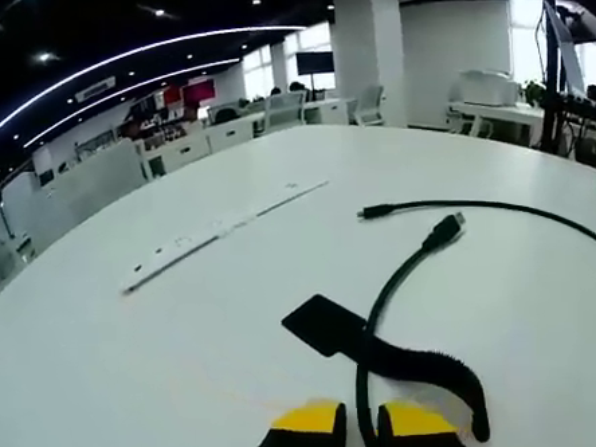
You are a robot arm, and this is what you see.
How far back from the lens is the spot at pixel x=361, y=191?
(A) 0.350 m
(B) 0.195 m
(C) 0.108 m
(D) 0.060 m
(A)
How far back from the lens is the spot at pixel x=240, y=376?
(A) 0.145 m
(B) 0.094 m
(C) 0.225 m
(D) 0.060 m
(A)
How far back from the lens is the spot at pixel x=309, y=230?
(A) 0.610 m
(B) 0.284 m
(B)
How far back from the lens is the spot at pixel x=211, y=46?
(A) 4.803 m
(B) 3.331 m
(A)
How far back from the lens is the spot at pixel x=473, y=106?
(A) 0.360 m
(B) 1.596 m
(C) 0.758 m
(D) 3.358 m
(B)
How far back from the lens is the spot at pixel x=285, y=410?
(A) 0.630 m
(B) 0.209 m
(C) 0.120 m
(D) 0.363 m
(C)
